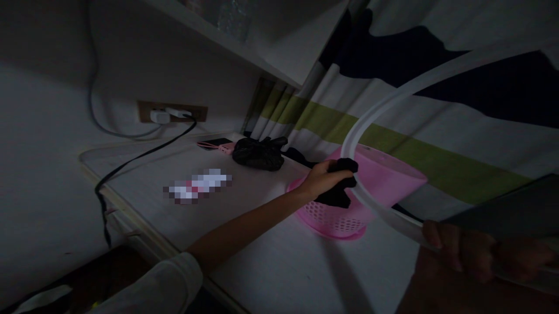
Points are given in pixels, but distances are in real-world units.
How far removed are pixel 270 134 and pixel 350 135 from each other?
1.726 ft

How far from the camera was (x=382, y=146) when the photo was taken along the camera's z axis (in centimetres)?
59.0

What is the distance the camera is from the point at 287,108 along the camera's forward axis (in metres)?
0.632

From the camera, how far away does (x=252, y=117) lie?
80.5 centimetres

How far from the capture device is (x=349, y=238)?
37.7cm

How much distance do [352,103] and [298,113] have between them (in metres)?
0.261

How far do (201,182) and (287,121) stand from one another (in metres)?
0.523

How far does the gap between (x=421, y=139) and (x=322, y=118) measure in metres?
0.405

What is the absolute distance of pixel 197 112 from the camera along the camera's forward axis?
0.502 meters

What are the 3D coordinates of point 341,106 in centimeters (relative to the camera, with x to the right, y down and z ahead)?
(26.2, -28.0, 58.9)

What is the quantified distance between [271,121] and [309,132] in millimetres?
230

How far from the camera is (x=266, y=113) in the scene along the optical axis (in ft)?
2.219

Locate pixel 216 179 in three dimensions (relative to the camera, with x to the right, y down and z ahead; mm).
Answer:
(-186, 93, 396)

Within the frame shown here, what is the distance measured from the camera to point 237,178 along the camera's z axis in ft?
1.472

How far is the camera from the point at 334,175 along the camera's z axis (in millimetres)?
220

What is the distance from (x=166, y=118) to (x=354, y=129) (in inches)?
20.42

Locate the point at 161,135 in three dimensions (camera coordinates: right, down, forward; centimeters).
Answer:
(-40.2, -9.0, 46.2)

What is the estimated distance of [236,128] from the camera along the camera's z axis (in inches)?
28.59
